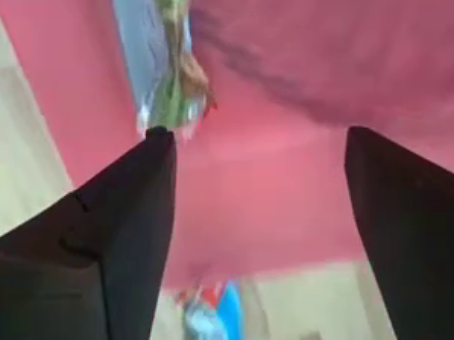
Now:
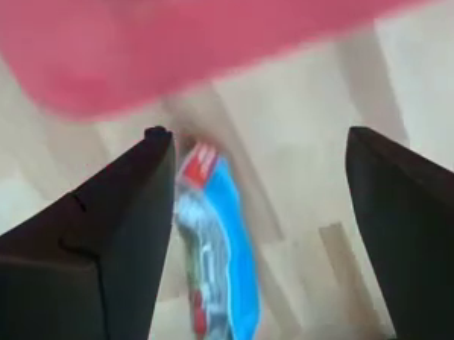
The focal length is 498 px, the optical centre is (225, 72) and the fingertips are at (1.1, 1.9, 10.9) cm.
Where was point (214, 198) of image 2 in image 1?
[223, 315]
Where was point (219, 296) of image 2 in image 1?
out of view
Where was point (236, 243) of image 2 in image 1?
out of view
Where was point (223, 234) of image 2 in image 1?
out of view
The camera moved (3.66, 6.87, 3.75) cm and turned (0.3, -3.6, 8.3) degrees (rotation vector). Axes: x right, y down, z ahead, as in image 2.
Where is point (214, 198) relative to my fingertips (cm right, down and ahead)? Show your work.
In image 1: (223, 315)
Lens distortion: small
Without the rotation = (223, 315) rotated by (-0.3, 3.6, -8.3) degrees = (290, 315)
Parallax in y = 315 - 198 = 117 px
Pixels from centre = 315 - 72 = 243 px
Depth = (focal length · move down - pixels from centre · move ahead) / parallax = (498 · 6.87 - 243 · 3.75) / 117 = (3421.26 - 911.25) / 117 = 2510.01 / 117 = 21.5 cm
Right of the camera = (x - centre x) · depth / focal length = (214 - 225) · 21.5 / 498 = -0.5 cm
Down from the camera = (y - centre y) · depth / focal length = (198 - 72) · 21.5 / 498 = 5.4 cm
From the fingertips = (right, down, depth) - fingertips = (-0.5, 5.4, 21.5) - (1.1, 1.9, 10.9) = (-1.6, 3.5, 10.6) cm
Between the fingers? no
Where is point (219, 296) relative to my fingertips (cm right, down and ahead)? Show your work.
In image 1: out of view, so can't triangulate
Depth by eye ≈ 24.7 cm
Right of the camera = (x - centre x) · depth / focal length = (219 - 225) · 24.7 / 498 = -0.3 cm
Down from the camera = (y - centre y) · depth / focal length = (296 - 72) · 24.7 / 498 = 11.1 cm
From the fingertips = (right, down, depth) - fingertips = (-0.3, 11.1, 24.7) - (1.1, 1.9, 10.9) = (-1.4, 9.2, 13.8) cm
Between the fingers? no
